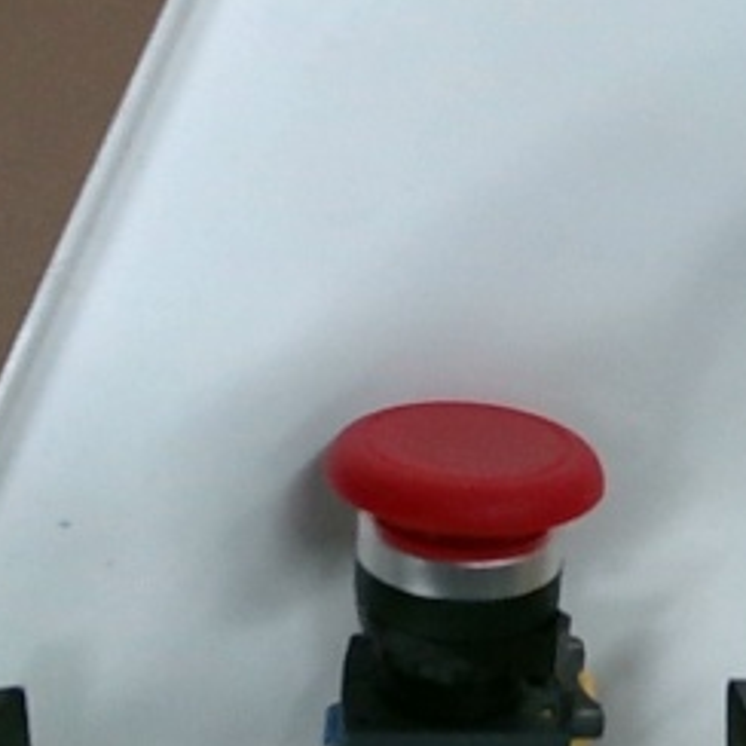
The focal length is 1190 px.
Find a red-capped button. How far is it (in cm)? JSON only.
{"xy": [466, 481], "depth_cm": 16.1}
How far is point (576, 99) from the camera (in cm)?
18.1
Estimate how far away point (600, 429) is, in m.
0.192
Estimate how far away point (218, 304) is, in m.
0.186
